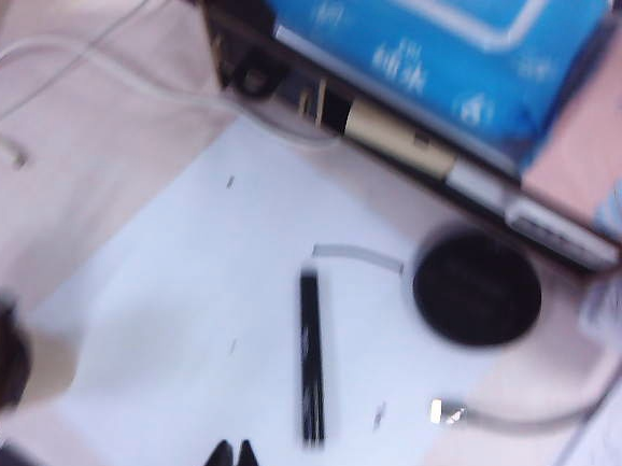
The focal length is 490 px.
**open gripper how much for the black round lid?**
Approximately 99 millimetres.

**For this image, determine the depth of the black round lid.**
It's roughly 406 millimetres from the lens.

